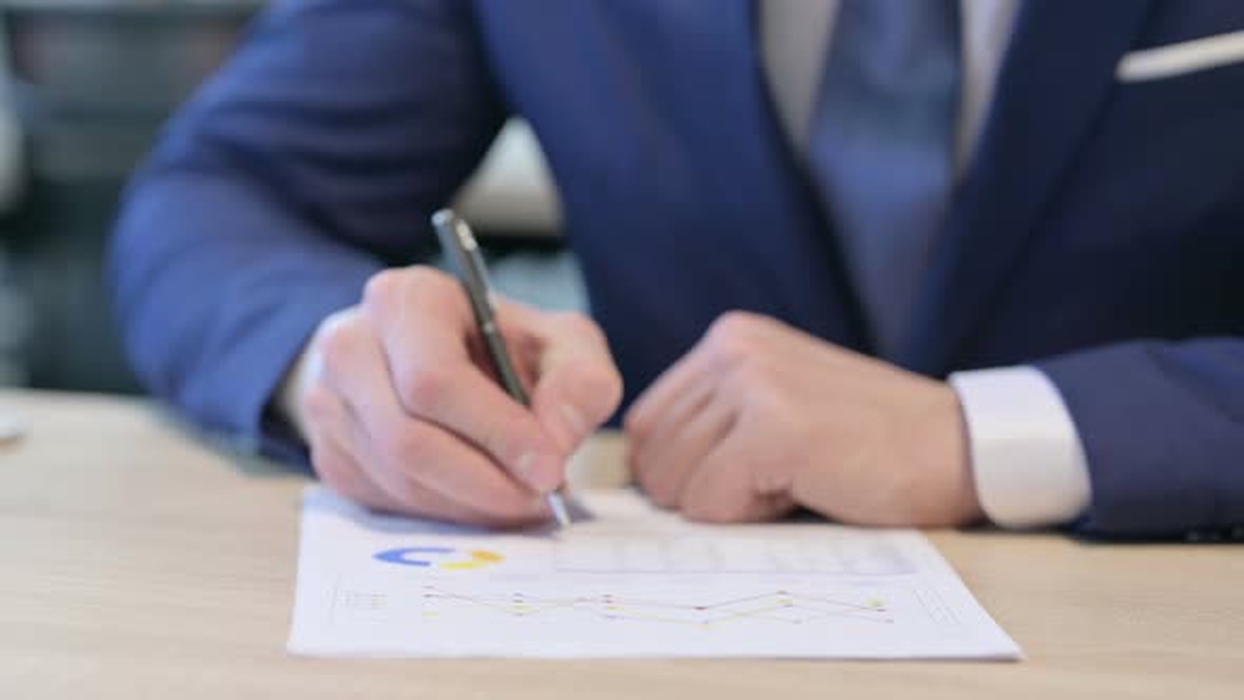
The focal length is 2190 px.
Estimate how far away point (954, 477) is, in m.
0.732
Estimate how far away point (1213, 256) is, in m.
0.882
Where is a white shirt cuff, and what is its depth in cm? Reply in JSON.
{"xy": [1023, 448], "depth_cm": 72.6}
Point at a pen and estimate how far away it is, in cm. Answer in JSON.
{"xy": [488, 315], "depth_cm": 73.1}
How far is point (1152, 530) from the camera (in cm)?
71.9
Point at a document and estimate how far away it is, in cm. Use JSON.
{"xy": [625, 589], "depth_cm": 64.8}
